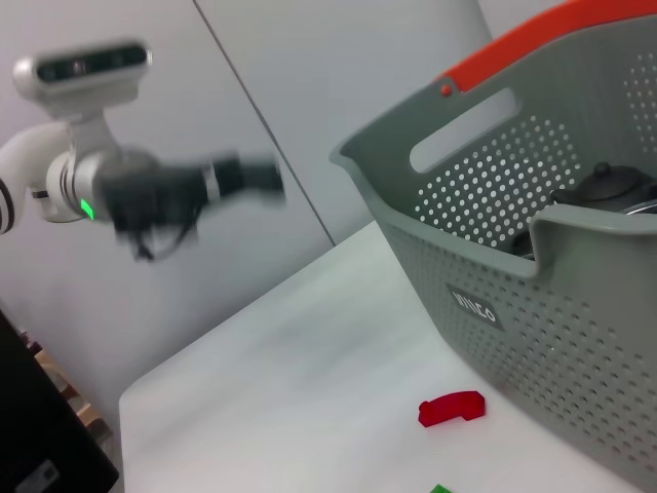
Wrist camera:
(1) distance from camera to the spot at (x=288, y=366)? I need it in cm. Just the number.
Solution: 65.5
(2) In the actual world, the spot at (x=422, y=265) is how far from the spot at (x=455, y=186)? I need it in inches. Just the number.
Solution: 5.7
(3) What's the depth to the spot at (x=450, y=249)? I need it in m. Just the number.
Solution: 0.337
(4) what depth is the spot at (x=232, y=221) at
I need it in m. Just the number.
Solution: 0.853
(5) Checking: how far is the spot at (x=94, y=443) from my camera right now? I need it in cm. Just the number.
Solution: 83.8
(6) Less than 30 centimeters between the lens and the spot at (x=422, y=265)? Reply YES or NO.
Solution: NO
